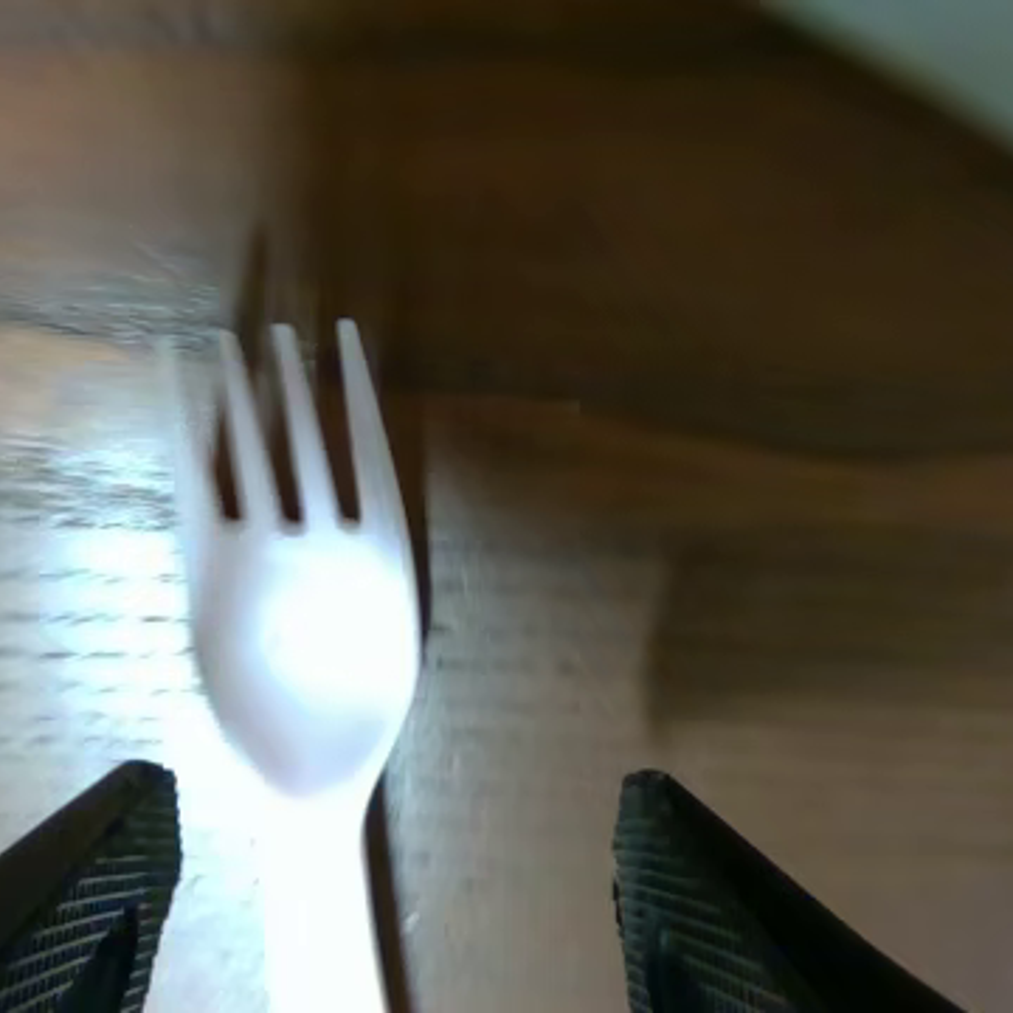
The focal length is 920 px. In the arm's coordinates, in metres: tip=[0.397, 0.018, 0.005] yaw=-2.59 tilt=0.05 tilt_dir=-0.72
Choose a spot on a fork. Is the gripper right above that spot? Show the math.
Fork: at (302, 586)
Going straight down, the gripper lands at: (392, 746)
Offset right in the image: about -0.011 m
Offset up in the image: about 0.023 m
Image right, in the arm's axes = (cos(yaw), sin(yaw)) = (cos(-2.59), sin(-2.59)) = (-0.852, -0.524)
Image up, in the arm's axes = (-sin(yaw), cos(yaw)) = (0.524, -0.852)
Move = offset right * image right + offset up * image up = -0.011 * (-0.852, -0.524) + 0.023 * (0.524, -0.852) = (0.021, -0.014) m
Target = tip + move = (0.397, 0.018) + (0.021, -0.014) = (0.418, 0.004) m
Distance to move = sqrt(0.021^2 + (-0.014)^2) = 0.025 m
Lined up (within 0.02 m)? 0.025 >= 0.02, so no
